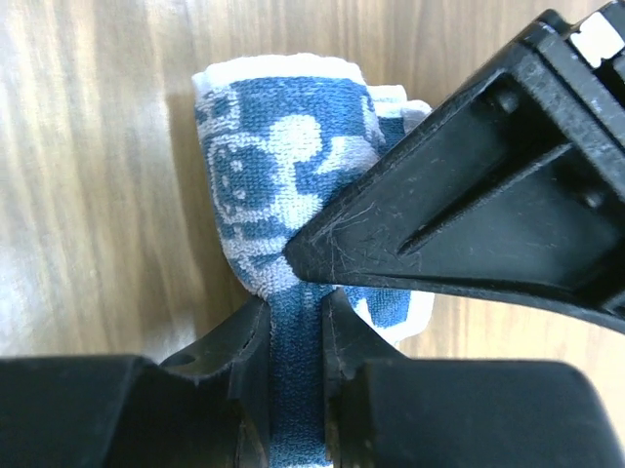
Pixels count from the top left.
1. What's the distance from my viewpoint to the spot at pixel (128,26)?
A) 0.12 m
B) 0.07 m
A
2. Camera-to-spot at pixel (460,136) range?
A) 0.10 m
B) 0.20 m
A
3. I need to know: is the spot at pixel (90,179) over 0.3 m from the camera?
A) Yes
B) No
B
